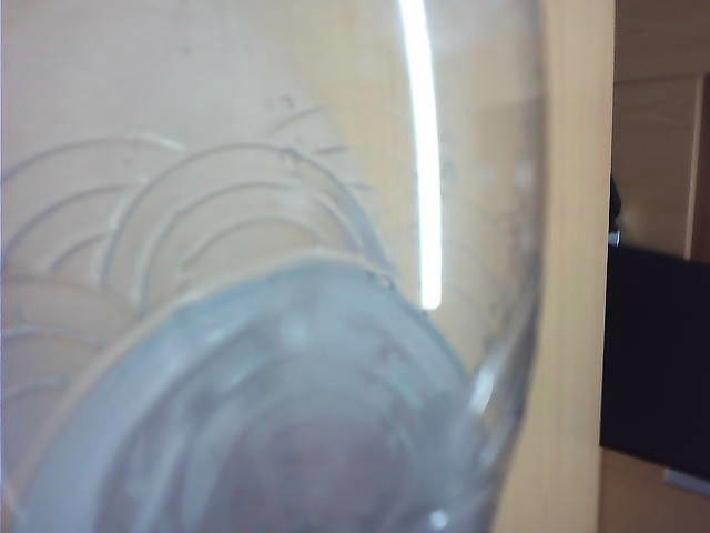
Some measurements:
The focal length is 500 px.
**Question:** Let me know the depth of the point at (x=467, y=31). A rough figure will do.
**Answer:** 0.35 meters

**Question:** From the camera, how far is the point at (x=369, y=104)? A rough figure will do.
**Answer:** 0.27 meters

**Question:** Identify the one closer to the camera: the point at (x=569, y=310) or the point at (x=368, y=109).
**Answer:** The point at (x=368, y=109)

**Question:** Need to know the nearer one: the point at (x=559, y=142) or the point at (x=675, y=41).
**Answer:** The point at (x=559, y=142)

